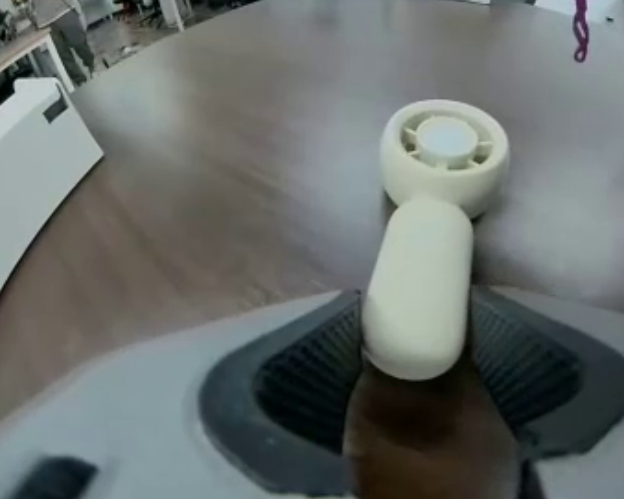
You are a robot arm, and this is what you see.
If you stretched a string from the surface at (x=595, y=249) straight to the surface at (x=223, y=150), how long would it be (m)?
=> 0.264
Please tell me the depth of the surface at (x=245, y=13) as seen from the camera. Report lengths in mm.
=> 449
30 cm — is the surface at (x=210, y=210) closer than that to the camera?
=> yes
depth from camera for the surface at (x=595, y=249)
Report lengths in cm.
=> 10.8
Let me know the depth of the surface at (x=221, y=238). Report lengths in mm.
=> 173
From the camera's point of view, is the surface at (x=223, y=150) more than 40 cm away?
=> no
